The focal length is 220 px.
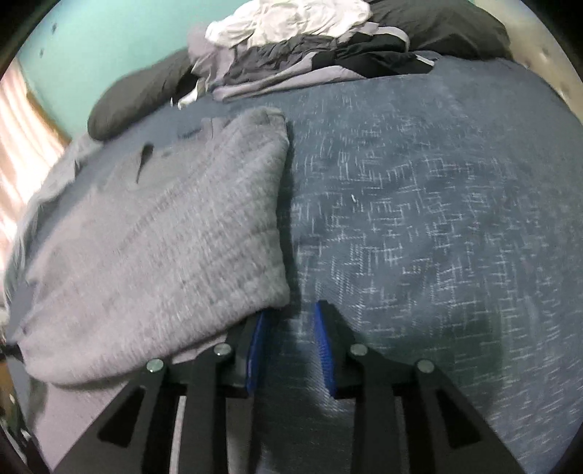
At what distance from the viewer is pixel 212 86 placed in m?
0.373

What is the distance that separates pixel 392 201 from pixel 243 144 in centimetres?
13.3

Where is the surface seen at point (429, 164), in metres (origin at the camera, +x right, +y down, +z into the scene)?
(0.111, -0.067, 0.142)

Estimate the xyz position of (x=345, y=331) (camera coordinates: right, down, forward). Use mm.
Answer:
(25, 36, 92)

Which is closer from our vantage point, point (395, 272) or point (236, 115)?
point (395, 272)

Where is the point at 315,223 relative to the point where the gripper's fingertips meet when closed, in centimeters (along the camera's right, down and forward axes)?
(1.6, -5.4, 1.7)

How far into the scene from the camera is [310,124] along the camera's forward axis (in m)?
0.222

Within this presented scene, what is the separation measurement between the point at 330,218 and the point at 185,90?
0.703 meters

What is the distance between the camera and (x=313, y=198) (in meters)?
0.157

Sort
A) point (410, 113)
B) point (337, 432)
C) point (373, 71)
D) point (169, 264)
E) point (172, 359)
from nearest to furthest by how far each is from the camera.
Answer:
point (337, 432), point (172, 359), point (169, 264), point (410, 113), point (373, 71)

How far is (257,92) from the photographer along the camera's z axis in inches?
12.99

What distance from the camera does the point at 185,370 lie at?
0.070 m

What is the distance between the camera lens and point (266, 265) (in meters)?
0.117

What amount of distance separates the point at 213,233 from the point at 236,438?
0.119 meters

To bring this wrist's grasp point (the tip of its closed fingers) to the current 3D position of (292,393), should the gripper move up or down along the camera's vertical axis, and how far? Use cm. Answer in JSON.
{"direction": "down", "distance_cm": 3.7}

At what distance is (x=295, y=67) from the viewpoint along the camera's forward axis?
0.294 m

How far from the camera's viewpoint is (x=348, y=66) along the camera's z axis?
0.862 feet

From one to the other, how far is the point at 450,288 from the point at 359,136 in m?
0.157

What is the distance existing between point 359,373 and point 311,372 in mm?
40

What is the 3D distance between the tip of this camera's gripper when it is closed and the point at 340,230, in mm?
59

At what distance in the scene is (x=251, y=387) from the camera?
0.067 meters

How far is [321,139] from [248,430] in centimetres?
23.8

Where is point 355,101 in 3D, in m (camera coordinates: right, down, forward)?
(0.086, -0.192, 0.233)

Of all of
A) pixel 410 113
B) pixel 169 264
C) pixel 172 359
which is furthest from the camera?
pixel 410 113

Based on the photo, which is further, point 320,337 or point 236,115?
point 236,115

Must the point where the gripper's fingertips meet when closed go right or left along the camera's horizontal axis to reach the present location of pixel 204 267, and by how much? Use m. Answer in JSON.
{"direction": "left", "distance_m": 0.048}

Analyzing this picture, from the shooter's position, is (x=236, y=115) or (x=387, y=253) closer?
(x=387, y=253)
